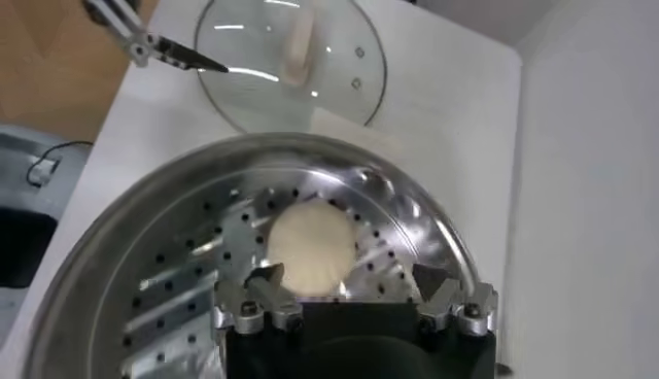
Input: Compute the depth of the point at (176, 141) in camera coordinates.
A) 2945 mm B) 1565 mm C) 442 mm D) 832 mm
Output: C
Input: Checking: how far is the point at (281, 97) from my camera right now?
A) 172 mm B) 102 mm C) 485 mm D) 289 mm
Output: C
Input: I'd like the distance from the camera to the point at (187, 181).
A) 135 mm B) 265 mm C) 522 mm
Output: B
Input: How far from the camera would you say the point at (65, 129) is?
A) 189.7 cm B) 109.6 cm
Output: B
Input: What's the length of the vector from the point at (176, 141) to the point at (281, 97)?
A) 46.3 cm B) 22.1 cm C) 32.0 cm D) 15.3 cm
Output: D
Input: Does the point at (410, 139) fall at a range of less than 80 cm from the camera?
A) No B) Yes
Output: B
